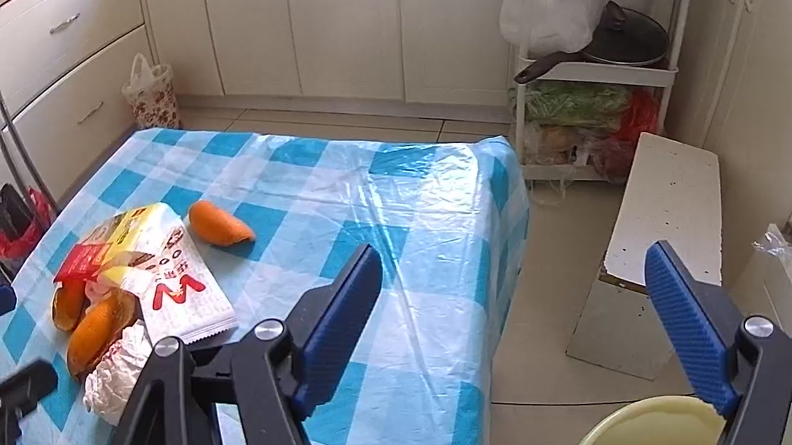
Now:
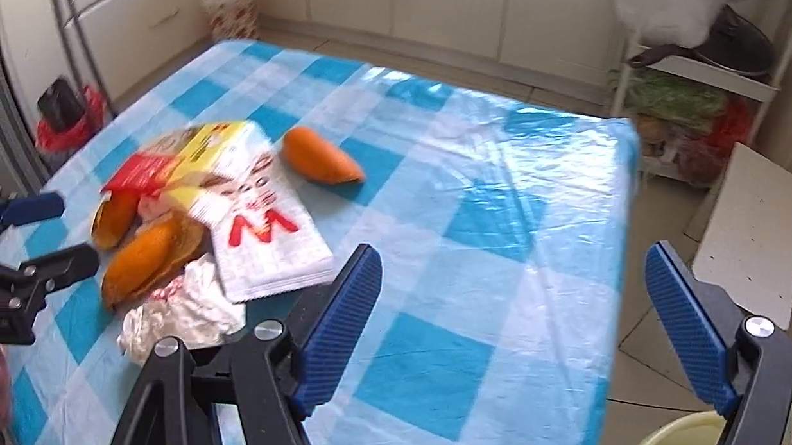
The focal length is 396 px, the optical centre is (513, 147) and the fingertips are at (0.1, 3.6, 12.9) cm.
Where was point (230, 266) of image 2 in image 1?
[154, 325]
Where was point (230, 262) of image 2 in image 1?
[155, 322]
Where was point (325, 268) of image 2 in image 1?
[228, 317]
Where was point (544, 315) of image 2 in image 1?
[407, 332]
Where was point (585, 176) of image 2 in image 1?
[443, 200]
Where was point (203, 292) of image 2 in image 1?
[136, 348]
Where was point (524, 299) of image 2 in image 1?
[388, 320]
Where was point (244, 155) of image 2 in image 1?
[159, 233]
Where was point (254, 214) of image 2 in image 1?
[172, 281]
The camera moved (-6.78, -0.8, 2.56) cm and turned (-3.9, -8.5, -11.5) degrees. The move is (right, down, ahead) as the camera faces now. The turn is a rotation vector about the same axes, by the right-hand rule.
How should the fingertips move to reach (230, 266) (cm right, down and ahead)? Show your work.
In image 1: (154, 325)
Lens distortion: too large to triangulate
Depth by eye ≈ 16.7 cm
Right of the camera ≈ -15.4 cm
Down from the camera ≈ 6.5 cm
Offset = (right, down, depth) − fingertips = (-15.4, 6.5, 16.7) − (0.1, 3.6, 12.9) = (-15.5, 2.9, 3.8) cm
If I closed now, would that point be between the fingertips? no
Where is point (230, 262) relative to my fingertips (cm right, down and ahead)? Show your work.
In image 1: (155, 322)
Lens distortion: too large to triangulate
Depth by eye ≈ 17.0 cm
Right of the camera ≈ -15.6 cm
Down from the camera ≈ 6.3 cm
Offset = (right, down, depth) − fingertips = (-15.6, 6.3, 17.0) − (0.1, 3.6, 12.9) = (-15.7, 2.7, 4.1) cm
If I closed now, would that point be between the fingertips? no
